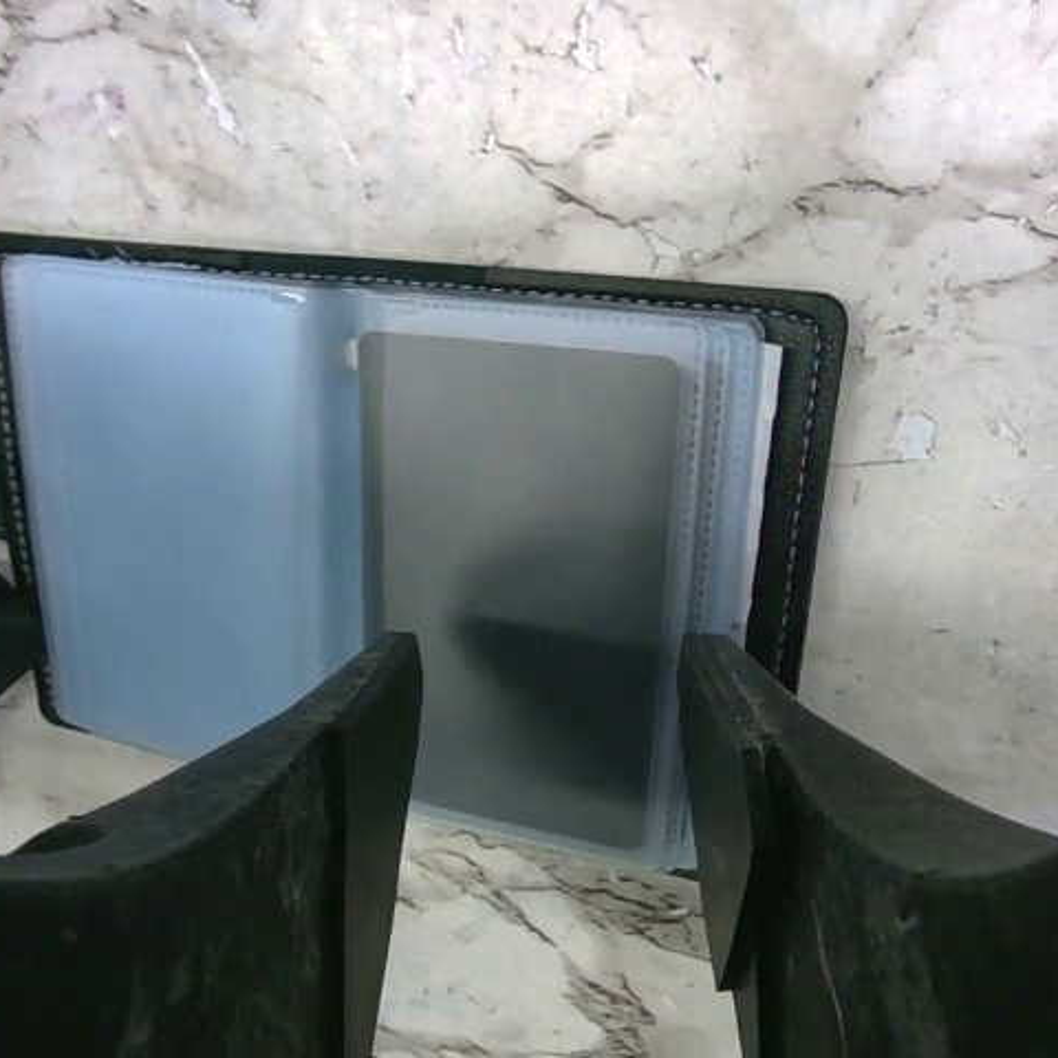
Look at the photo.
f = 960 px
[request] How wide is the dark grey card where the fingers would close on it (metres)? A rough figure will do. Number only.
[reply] 0.05
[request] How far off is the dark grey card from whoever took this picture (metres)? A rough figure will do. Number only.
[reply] 0.15
